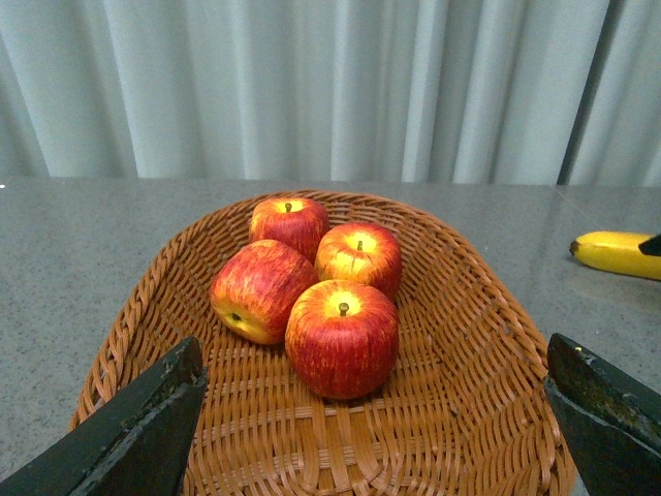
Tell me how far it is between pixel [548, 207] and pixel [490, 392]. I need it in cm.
42.1 centimetres
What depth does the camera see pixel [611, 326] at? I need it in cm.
33.9 centimetres
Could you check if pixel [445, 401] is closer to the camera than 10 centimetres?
No
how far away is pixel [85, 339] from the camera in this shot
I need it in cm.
31.4 centimetres
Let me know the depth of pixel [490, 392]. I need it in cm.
23.1 centimetres
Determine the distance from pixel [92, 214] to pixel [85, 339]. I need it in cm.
26.3 centimetres
